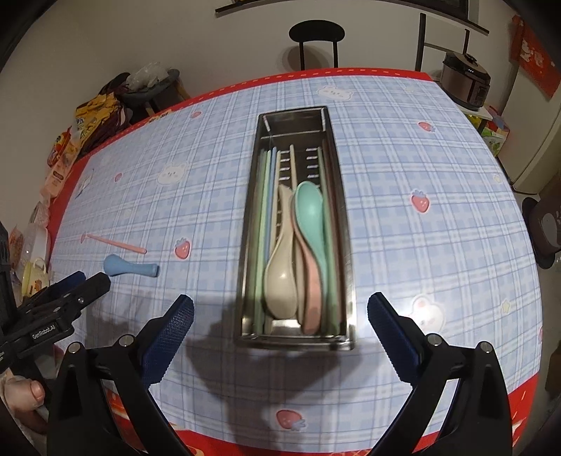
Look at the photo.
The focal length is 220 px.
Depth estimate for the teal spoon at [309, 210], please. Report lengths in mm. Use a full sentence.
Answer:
The camera sees the teal spoon at [309, 210] at a depth of 213 mm.
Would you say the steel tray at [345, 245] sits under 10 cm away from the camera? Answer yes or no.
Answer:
No
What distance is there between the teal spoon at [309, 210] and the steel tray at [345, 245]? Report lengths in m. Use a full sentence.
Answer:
The real-world distance between the teal spoon at [309, 210] and the steel tray at [345, 245] is approximately 0.058 m.
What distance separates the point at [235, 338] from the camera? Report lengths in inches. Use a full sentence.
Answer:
Measured from the camera, the point at [235, 338] is 6.2 in away.
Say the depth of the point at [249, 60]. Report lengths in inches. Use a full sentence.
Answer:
The camera sees the point at [249, 60] at a depth of 34.9 in.
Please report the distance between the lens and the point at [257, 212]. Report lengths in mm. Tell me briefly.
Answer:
The depth of the point at [257, 212] is 220 mm.
